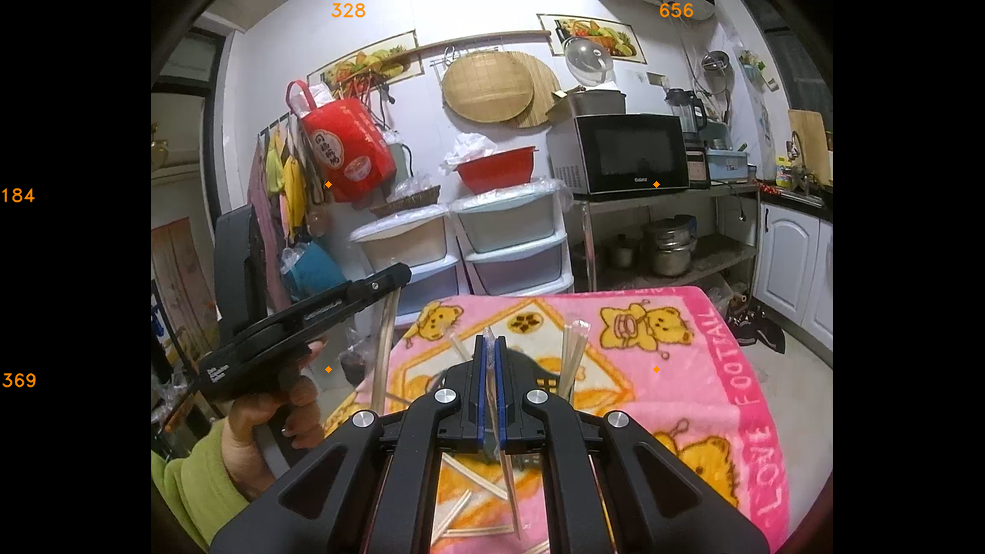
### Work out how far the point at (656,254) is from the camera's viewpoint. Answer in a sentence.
From the lens, the point at (656,254) is about 88.9 cm away.

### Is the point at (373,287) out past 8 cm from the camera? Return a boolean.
True

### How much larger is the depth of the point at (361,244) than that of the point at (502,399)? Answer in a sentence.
Depth-wise, the point at (361,244) exceeds the point at (502,399) by 73.3 cm.

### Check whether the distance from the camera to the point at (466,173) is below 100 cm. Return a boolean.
True

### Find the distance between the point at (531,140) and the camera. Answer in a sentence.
The distance between the lens and the point at (531,140) is 100.1 cm.

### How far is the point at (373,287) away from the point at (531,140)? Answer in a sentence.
The real-world distance between the point at (373,287) and the point at (531,140) is approximately 106.1 cm.

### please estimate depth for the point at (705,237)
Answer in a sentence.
From the lens, the point at (705,237) is about 117.3 cm away.

